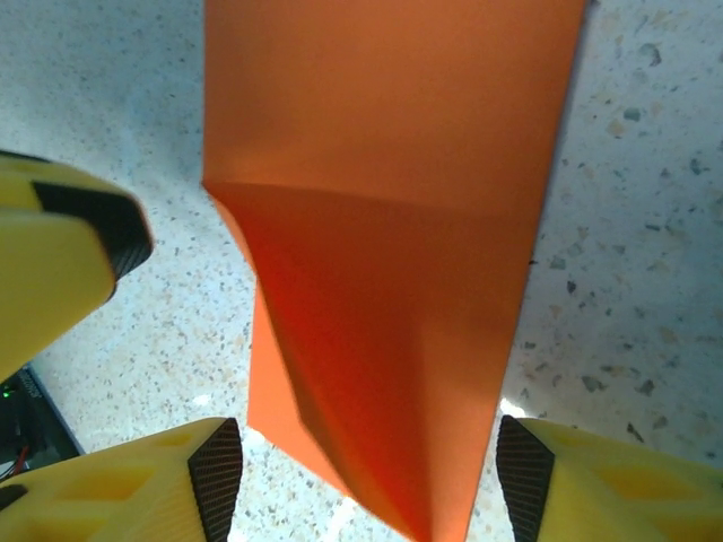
end effector advance needed to reach the orange sheet at pixel (380, 132) (inches): 2
gripper-frame in-plane end effector move to the orange sheet at pixel (380, 132) (inches): right: 0, then up: 2
